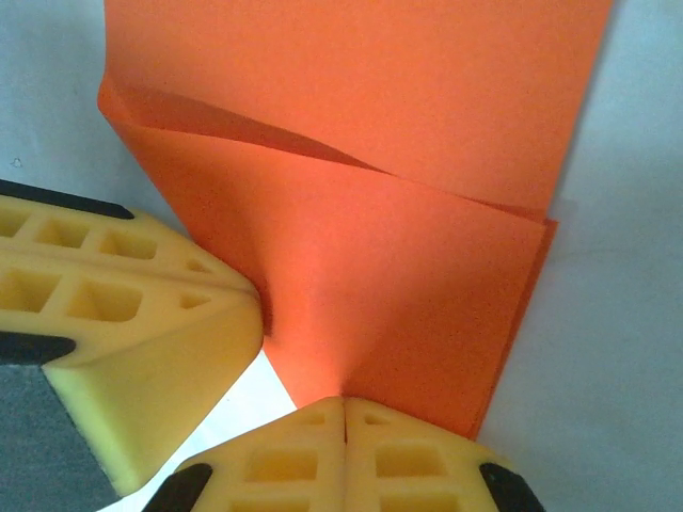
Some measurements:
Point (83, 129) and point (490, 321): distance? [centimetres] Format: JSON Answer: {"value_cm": 11.2}
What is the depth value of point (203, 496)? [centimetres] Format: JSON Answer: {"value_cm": 5.6}
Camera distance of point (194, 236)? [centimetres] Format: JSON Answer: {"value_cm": 9.8}
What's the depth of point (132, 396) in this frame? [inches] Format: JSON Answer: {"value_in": 2.6}
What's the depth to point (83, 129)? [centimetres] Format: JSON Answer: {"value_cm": 11.1}
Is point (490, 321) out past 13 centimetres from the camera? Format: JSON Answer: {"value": false}
